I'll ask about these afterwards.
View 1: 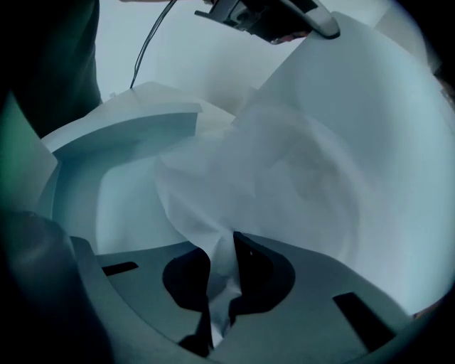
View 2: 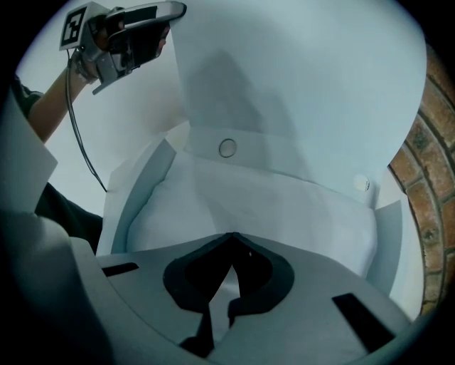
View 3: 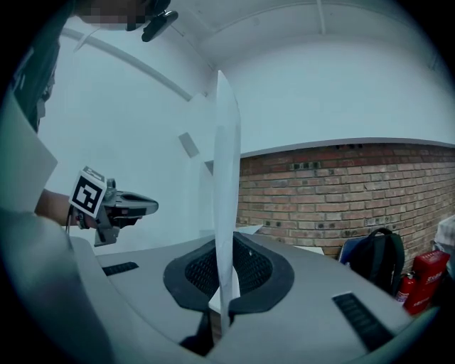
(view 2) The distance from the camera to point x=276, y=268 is 5 centimeters.
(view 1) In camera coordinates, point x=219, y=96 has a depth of 38 centimeters.
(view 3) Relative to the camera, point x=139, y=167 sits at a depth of 63 centimeters.
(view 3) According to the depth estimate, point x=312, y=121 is 52 centimeters from the camera.
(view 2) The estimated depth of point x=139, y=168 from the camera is 12 centimeters.
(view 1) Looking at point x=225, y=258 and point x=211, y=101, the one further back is point x=211, y=101.
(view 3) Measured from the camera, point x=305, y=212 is 61 centimeters away.
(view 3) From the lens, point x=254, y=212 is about 80 centimeters away.
